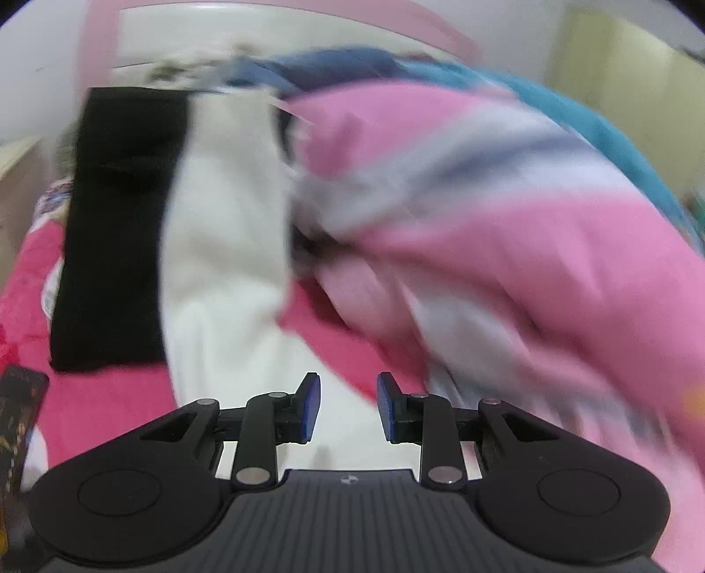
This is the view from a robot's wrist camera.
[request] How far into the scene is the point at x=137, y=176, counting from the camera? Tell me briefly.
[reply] In camera coordinates, the point at x=137, y=176 has a depth of 25.8 centimeters.
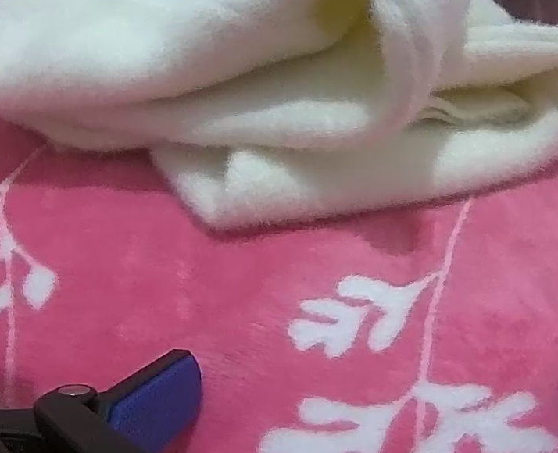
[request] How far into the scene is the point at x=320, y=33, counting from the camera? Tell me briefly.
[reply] In camera coordinates, the point at x=320, y=33 has a depth of 20.2 centimeters.
